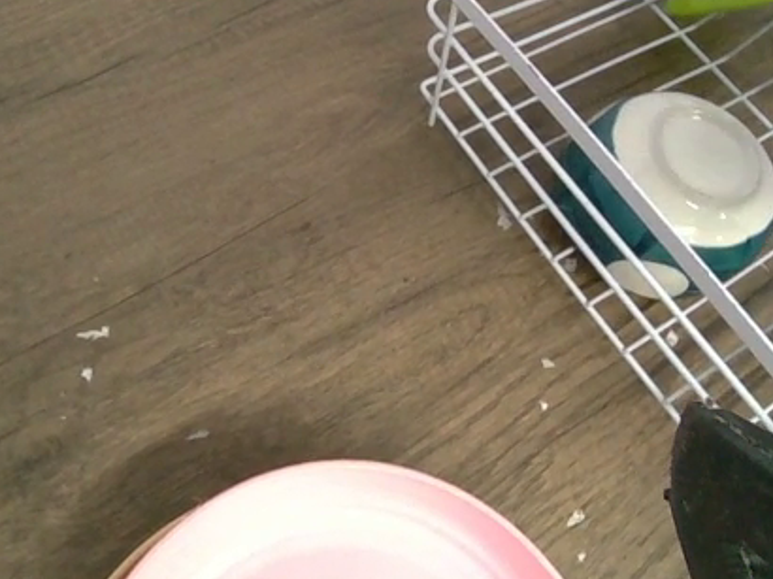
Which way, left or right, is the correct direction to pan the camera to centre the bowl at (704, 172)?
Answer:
Right.
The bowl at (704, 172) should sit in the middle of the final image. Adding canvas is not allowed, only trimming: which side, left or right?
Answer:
Left.
